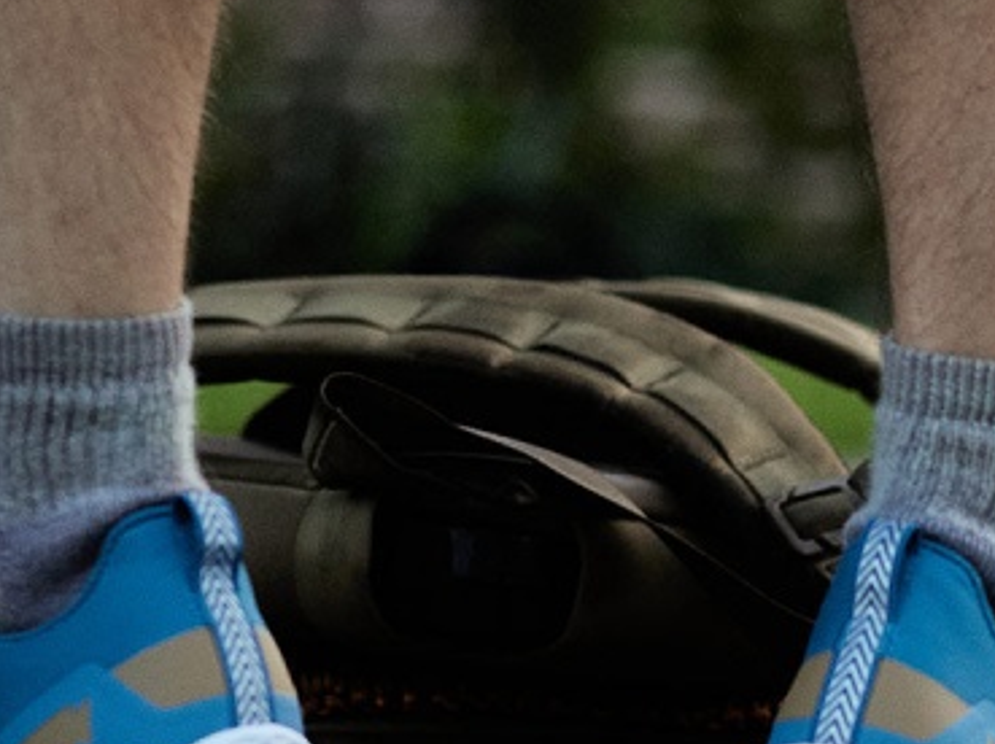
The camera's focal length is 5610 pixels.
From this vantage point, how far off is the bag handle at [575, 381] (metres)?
Roughly 2.10 meters from the viewpoint.
